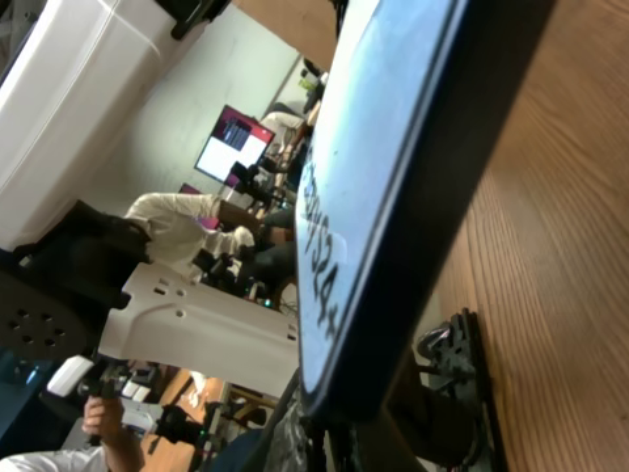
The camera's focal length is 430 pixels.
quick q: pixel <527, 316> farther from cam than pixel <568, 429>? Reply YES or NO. YES
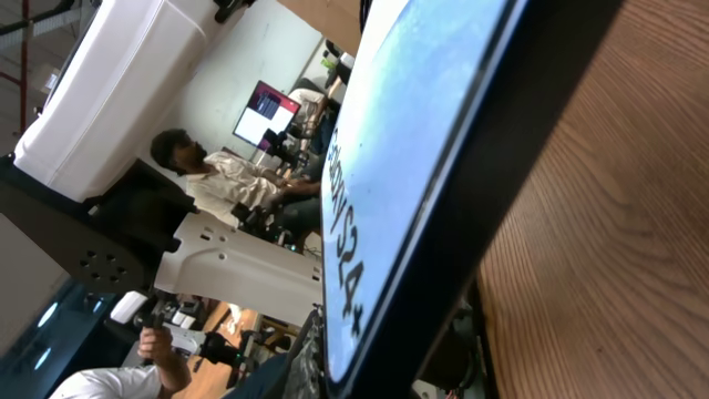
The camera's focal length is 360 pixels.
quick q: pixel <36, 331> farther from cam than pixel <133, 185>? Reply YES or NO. YES
